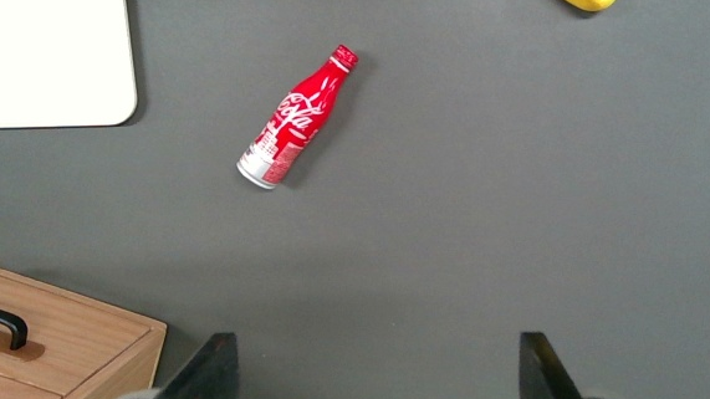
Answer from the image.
Input: Tell me the actual length of the bottle near (x=302, y=113). Report lengths in centimetres. Just the number.
Output: 18.9
Input: How broad is the bottle near (x=302, y=113), in centimetres? Just the number.
Output: 5.1
